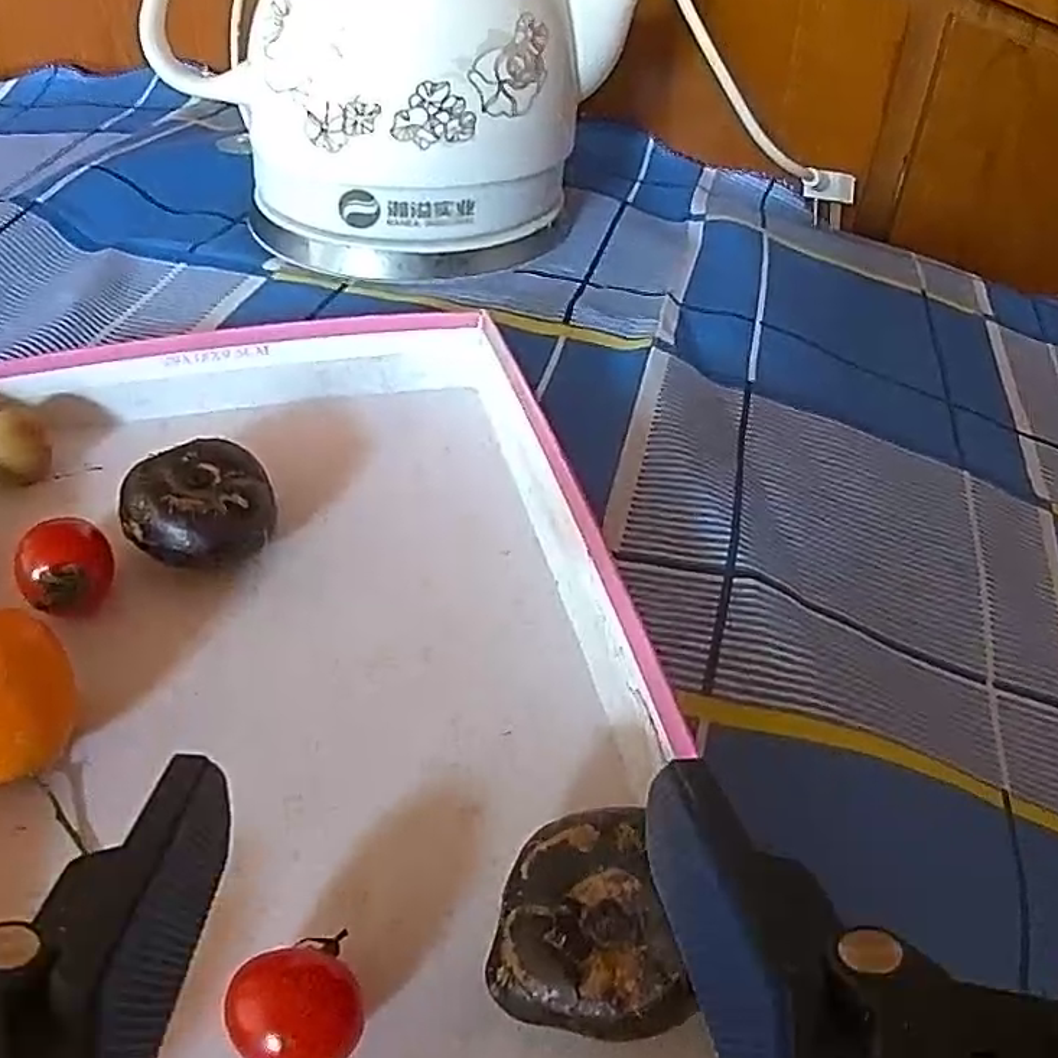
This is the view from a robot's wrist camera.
Operator: If I put my fingers on the right side of the small brown fruit near x=15, y=443, from the camera's view, are they between the small brown fruit near x=15, y=443 and the dark wrinkled fruit near x=591, y=951?
Options: yes | no
Robot: yes
Operator: To set a cup down as far from the dark round fruit near x=197, y=501 as possible, which side of the image should it go on, left or right?
Options: left | right
Robot: right
Operator: Flicking between left and right images of a stereo camera here, which would appear to jump less: the dark wrinkled fruit near x=591, y=951 or the dark round fruit near x=197, y=501?
Options: the dark round fruit | the dark wrinkled fruit
Robot: the dark round fruit
Operator: To get the small brown fruit near x=15, y=443 sliding away from the white ceramic kettle, which side of it do I hit, right or left, camera view?
Options: left | right
Robot: right
Operator: Suppose a light puff of air blows the white ceramic kettle slightly toward the camera's left. Do the white ceramic kettle and the dark wrinkled fruit near x=591, y=951 end up further apart or closer together?
Options: further apart | closer together
Robot: further apart
Operator: Which way should the gripper drift, left or right, to steer clear of the dark round fruit near x=197, y=501?
Options: left | right
Robot: right
